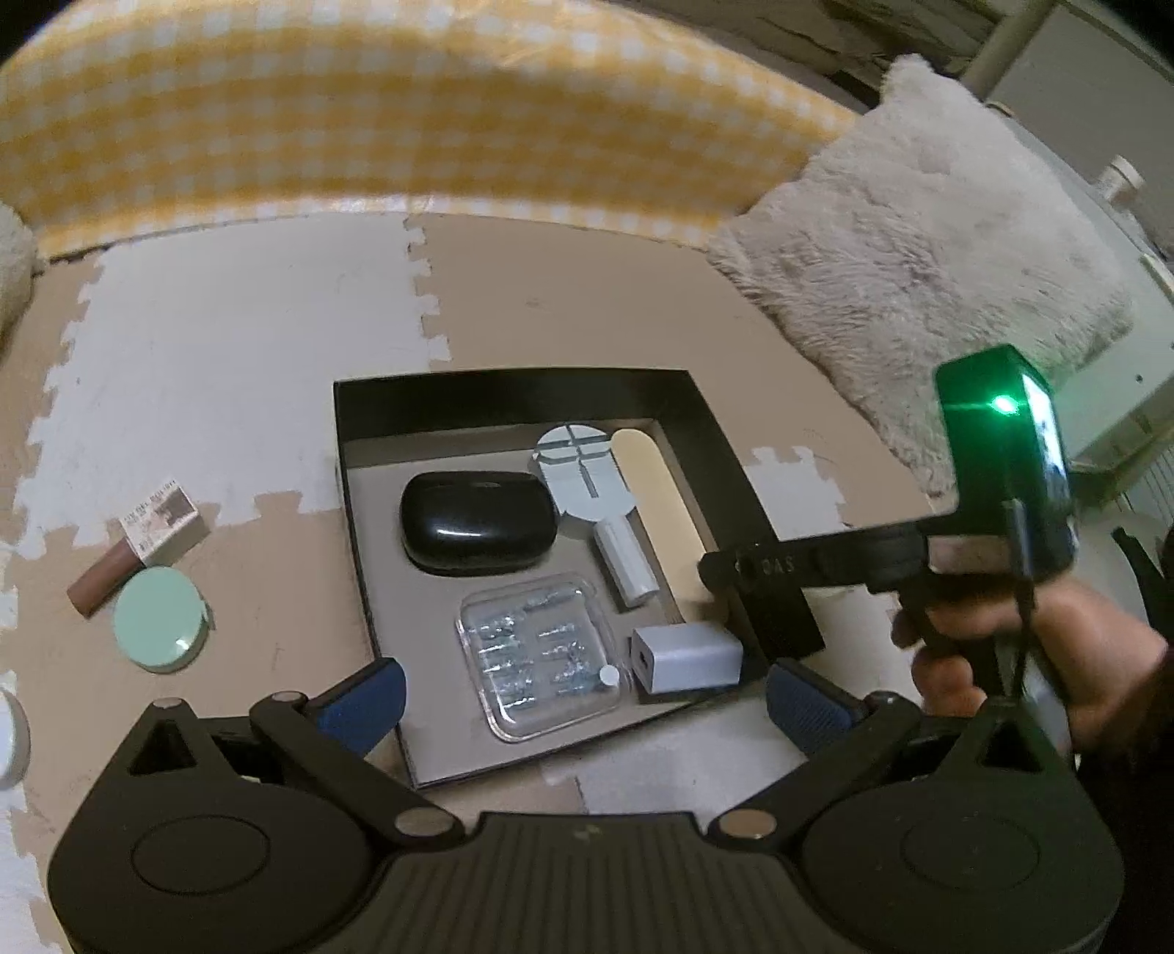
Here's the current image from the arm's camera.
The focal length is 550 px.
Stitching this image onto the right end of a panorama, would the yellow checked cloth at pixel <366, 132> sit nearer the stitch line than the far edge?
yes

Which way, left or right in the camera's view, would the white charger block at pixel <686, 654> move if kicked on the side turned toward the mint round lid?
right

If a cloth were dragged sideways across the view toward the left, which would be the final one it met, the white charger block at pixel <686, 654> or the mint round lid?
the mint round lid

